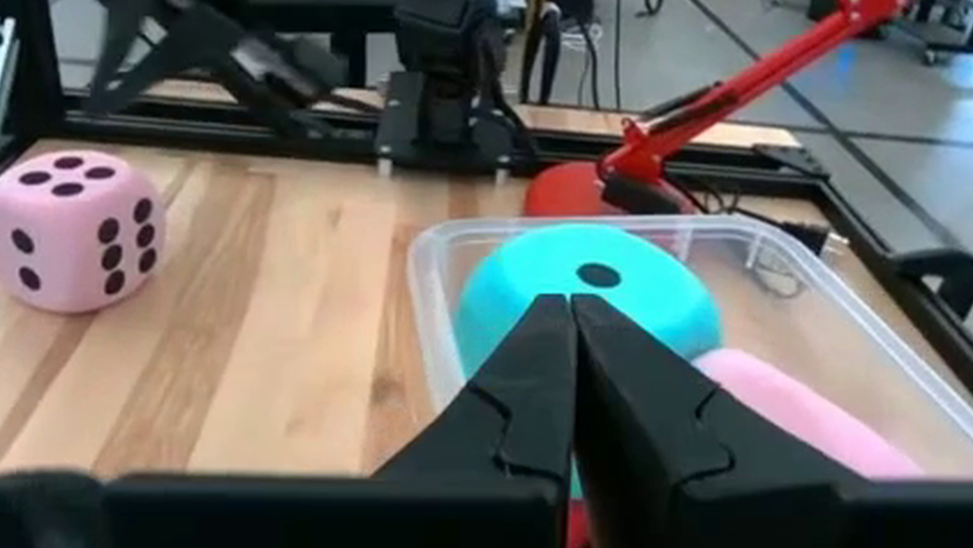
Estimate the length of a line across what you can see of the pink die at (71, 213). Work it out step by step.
Physical span ≈ 10.3 cm
Edge pixels: (71, 151), (71, 310)
Span in pixels = 310 - 151 = 159 px
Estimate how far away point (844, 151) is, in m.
3.039
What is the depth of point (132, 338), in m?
0.459
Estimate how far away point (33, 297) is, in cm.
45.8
